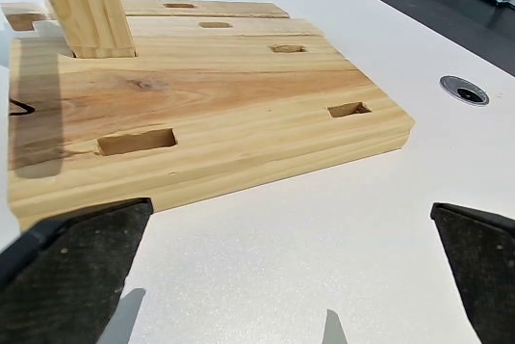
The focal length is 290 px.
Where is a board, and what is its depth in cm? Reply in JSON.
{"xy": [206, 116], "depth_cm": 17.0}
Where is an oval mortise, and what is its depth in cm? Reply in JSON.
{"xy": [211, 24], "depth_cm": 24.9}
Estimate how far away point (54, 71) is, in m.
0.169
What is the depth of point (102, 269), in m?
0.076
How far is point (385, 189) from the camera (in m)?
0.190
